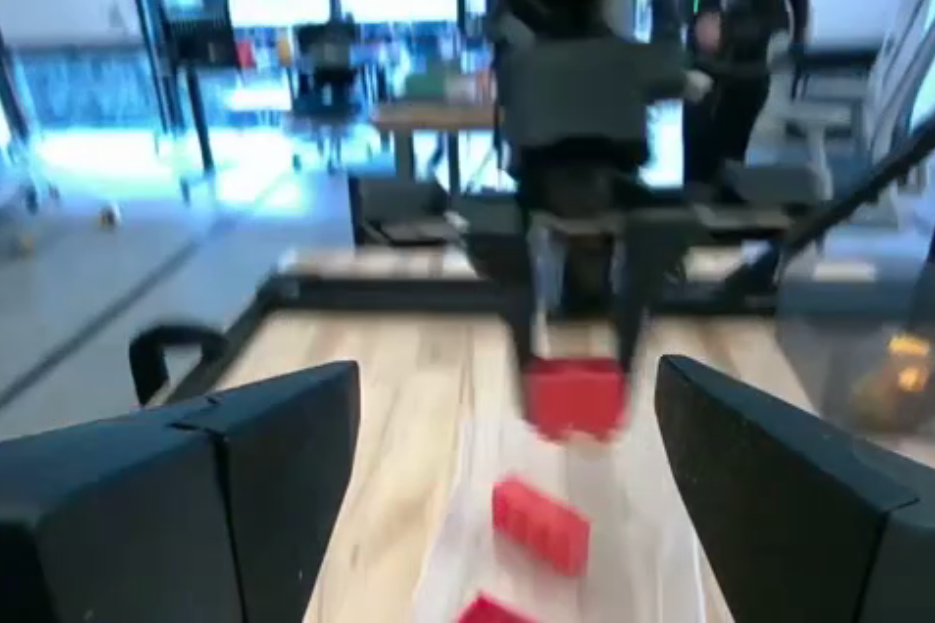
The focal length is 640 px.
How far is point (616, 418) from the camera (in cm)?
25.0
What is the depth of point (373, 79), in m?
4.019
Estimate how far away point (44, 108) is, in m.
4.539
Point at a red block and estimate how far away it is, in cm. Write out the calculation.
Position in the image: (573, 398)
Opposite edges: (526, 399), (624, 399)
Apparent span = 624 - 526 = 98 px
Real span ~ 3.8 cm
Depth = focal length * real span / apparent span = 640 * 3.8 / 98 = 24.8 cm
